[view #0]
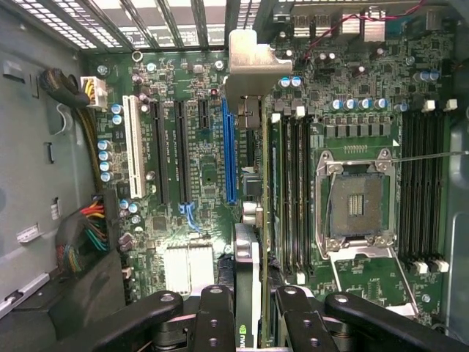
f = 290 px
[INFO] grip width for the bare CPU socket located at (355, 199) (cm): 5
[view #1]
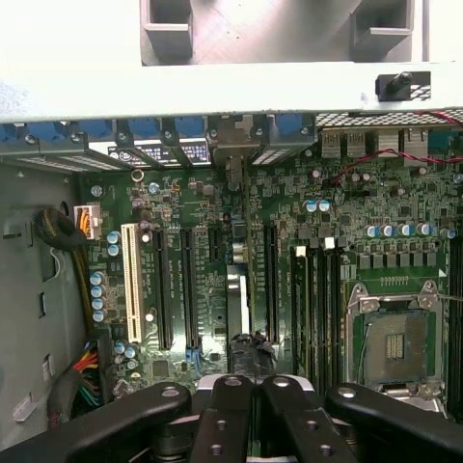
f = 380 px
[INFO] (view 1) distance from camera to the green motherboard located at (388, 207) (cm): 29
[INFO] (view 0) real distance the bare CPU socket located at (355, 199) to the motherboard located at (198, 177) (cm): 15
